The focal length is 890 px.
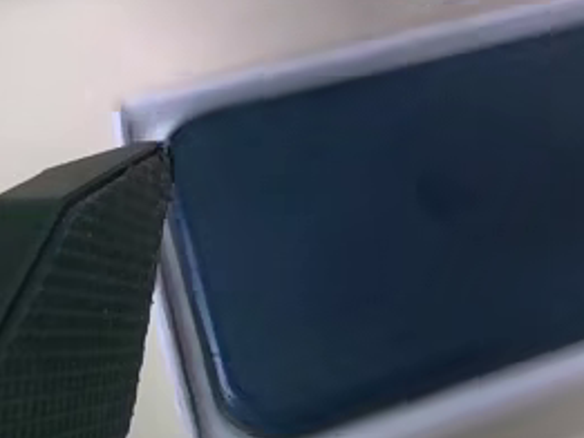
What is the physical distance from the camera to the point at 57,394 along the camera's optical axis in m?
0.074

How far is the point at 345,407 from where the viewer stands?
0.551 ft

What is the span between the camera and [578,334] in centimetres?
17.7

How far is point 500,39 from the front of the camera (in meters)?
0.217

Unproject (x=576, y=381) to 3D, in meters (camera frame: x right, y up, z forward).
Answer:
(0.058, -0.033, 0.179)

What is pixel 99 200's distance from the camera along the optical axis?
0.276 ft

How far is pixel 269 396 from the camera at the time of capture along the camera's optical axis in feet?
0.555

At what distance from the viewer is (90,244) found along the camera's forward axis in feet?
0.266

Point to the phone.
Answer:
(475, 226)

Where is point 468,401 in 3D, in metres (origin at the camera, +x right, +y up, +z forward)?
(0.035, -0.036, 0.176)

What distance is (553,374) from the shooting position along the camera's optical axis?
0.179 meters

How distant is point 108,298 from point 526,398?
0.116 metres
